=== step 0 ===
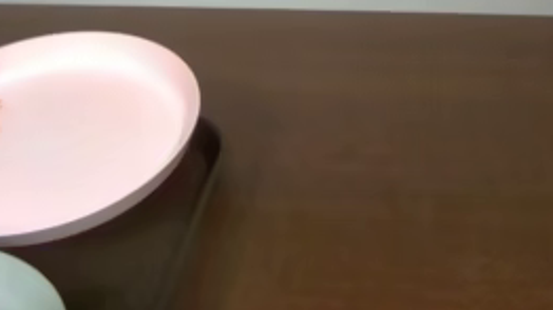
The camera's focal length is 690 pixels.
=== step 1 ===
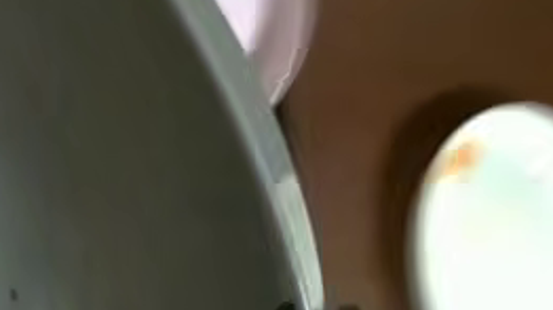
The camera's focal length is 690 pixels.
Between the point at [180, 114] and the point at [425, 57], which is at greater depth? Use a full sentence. Of the point at [180, 114] and the point at [425, 57], the one farther from the camera is the point at [425, 57].
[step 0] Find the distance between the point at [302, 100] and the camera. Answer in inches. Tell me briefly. The depth of the point at [302, 100] is 19.2 inches.
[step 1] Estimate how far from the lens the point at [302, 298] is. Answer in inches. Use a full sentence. The camera sees the point at [302, 298] at a depth of 3.6 inches.
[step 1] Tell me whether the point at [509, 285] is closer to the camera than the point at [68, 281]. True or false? False.
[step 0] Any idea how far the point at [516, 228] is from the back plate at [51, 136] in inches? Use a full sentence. The point at [516, 228] and the back plate at [51, 136] are 11.1 inches apart.
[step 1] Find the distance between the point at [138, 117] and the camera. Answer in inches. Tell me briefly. The depth at the point at [138, 117] is 4.4 inches.
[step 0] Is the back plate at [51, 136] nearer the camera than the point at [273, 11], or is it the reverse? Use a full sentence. Of the back plate at [51, 136] and the point at [273, 11], the one in front from the camera's view is the back plate at [51, 136].
